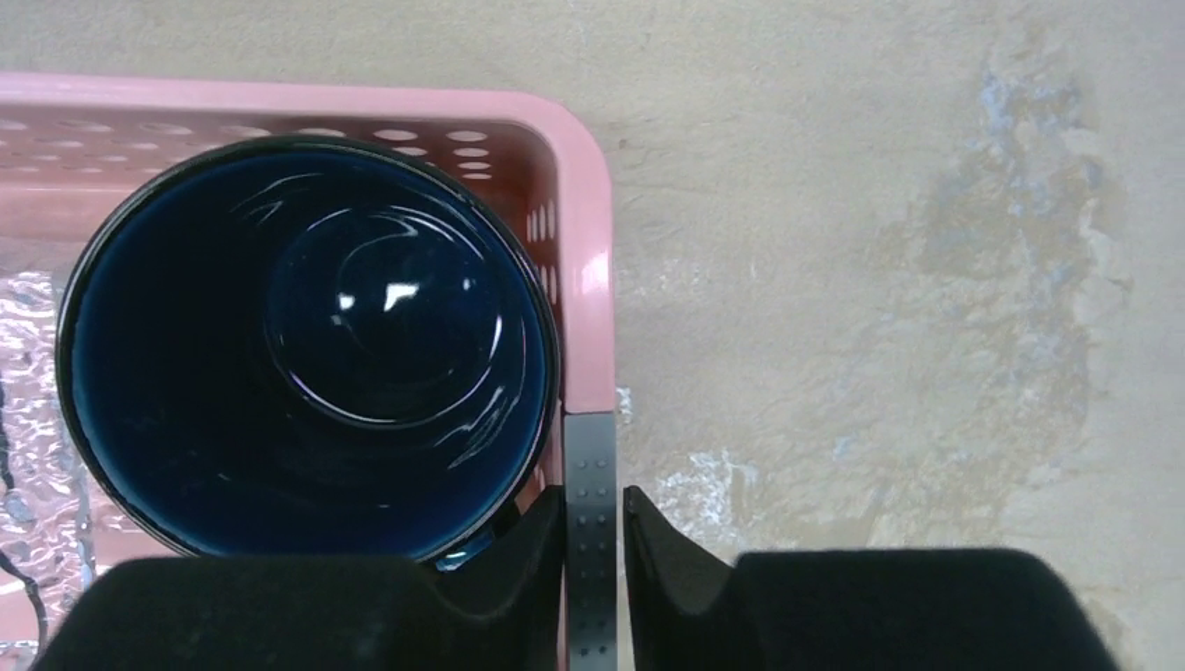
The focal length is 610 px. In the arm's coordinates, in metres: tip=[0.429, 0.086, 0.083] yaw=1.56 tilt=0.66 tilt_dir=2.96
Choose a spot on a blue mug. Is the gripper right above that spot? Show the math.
Blue mug: at (301, 351)
Going straight down, the gripper lands at: (593, 492)
Gap right in the image: about -0.081 m
Gap up in the image: about 0.031 m
Image right, in the arm's axes = (cos(yaw), sin(yaw)) = (cos(1.56), sin(1.56)) = (0.011, 1.000)
Image up, in the arm's axes = (-sin(yaw), cos(yaw)) = (-1.000, 0.011)
Move = gap right * image right + gap up * image up = -0.081 * (0.011, 1.000) + 0.031 * (-1.000, 0.011) = (-0.032, -0.081) m
New position = tip + move = (0.429, 0.086) + (-0.032, -0.081) = (0.397, 0.005) m
Length of the move = sqrt((-0.032)^2 + (-0.081)^2) = 0.087 m
Lined up (within 0.02 m)? 0.087 >= 0.02, so no
